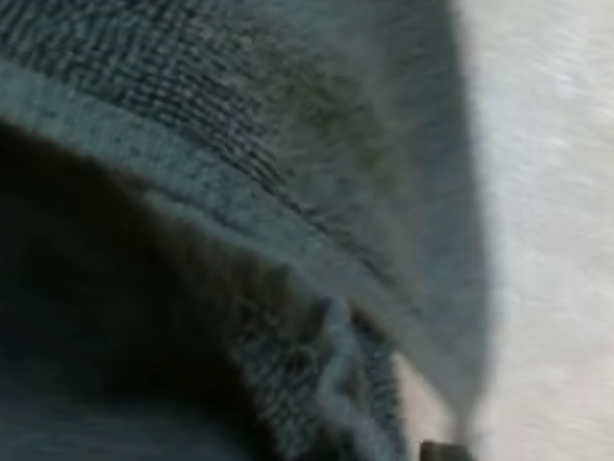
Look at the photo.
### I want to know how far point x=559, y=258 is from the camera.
12.8 in

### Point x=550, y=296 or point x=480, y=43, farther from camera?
Point x=550, y=296

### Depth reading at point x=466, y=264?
10.9 in

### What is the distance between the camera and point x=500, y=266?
12.0 in

